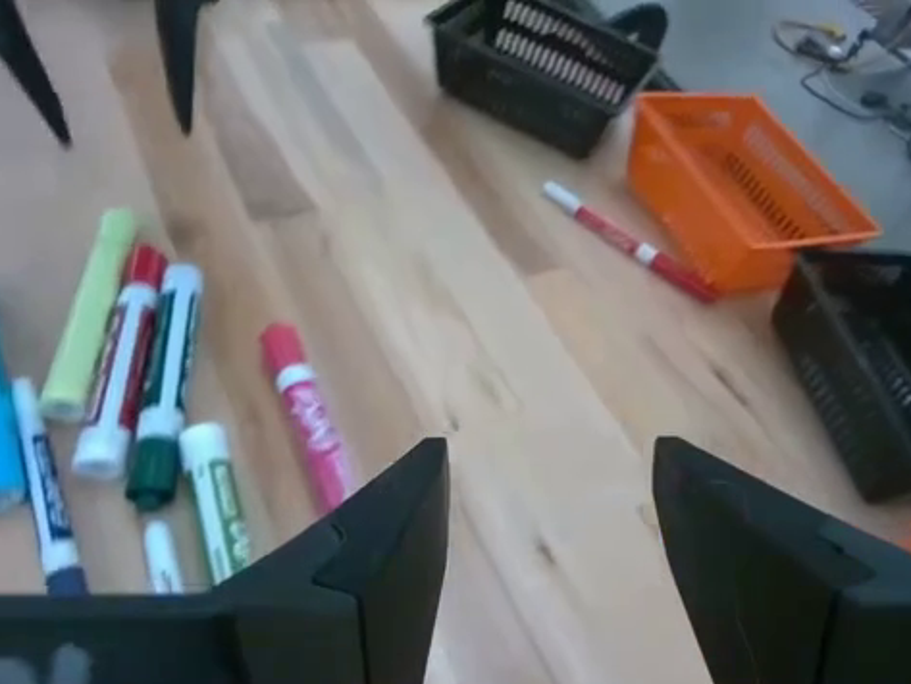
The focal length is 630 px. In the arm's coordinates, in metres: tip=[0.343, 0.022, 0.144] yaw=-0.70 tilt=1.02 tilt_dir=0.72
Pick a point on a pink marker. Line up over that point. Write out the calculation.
Pink marker: pixel (307, 428)
Where the gripper would land: (413, 650)
Gap right in the image ≈ -0.055 m
Gap up in the image ≈ 0.083 m
Image right, in the arm's axes = (cos(yaw), sin(yaw)) = (cos(-0.70), sin(-0.70)) = (0.765, -0.644)
Image up, in the arm's axes = (-sin(yaw), cos(yaw)) = (0.644, 0.765)
Move = gap right × image right + gap up × image up = -0.055 × (0.765, -0.644) + 0.083 × (0.644, 0.765) = (0.011, 0.099) m
Goal = tip + move = (0.343, 0.022) + (0.011, 0.099) = (0.354, 0.121) m
Distance to move = √(0.011² + 0.099²) = 0.100 m
Lined up already (within 0.02 m)? 0.100 ≥ 0.02, so no
